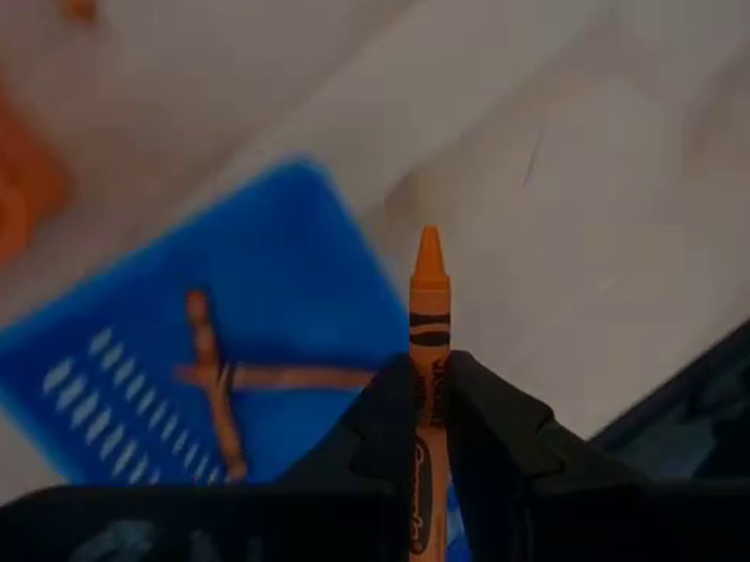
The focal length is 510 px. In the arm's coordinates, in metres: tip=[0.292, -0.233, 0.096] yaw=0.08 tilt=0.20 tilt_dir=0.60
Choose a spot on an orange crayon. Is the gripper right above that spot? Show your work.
Orange crayon: pixel (428, 297)
Where the gripper would land: (371, 272)
Gap right in the image ≈ -0.003 m
Gap up in the image ≈ 0.019 m (as if seen from straight overhead; perspective puts the point's pixel below the landing spot)
Image right, in the arm's axes = (cos(yaw), sin(yaw)) = (cos(0.08), sin(0.08)) = (0.997, 0.080)
Image up, in the arm's axes = (-sin(yaw), cos(yaw)) = (-0.080, 0.997)
Move = gap right × image right + gap up × image up = -0.003 × (0.997, 0.080) + 0.019 × (-0.080, 0.997) = (-0.005, 0.019) m
Target = tip + move = (0.292, -0.233) + (-0.005, 0.019) = (0.287, -0.214) m
Distance to move = √((-0.005)² + 0.019²) = 0.01965 m
Lined up (within 0.02 m)? 0.01965 < 0.02, so yes
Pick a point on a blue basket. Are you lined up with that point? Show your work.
Blue basket: pixel (152, 389)
Where the gripper would land: (371, 272)
Gap right in the image ≈ -0.087 m
Gap up in the image ≈ -0.041 m
Image right, in the arm's axes = (cos(yaw), sin(yaw)) = (cos(0.08), sin(0.08)) = (0.997, 0.080)
Image up, in the arm's axes = (-sin(yaw), cos(yaw)) = (-0.080, 0.997)
Move = gap right × image right + gap up × image up = -0.087 × (0.997, 0.080) + (-0.041) × (-0.080, 0.997) = (-0.083, -0.048) m
Target = tip + move = (0.292, -0.233) + (-0.083, -0.048) = (0.209, -0.281) m
Distance to move = √((-0.083)² + (-0.048)²) = 0.096 m
Lined up (within 0.02 m)? 0.096 ≥ 0.02, so no
